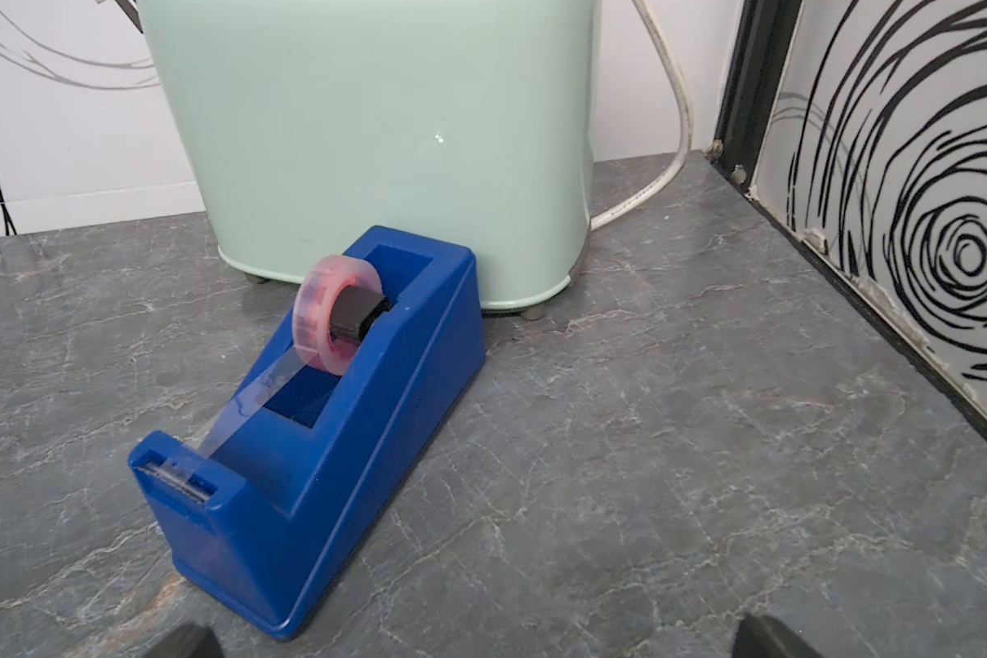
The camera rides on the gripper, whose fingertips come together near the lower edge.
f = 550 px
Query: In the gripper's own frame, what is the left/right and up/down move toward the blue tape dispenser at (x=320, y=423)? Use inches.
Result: It's 2.3 inches left and 1.0 inches down in the gripper's frame.
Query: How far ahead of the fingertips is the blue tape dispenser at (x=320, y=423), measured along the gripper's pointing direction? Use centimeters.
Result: 10.0 centimeters or so.
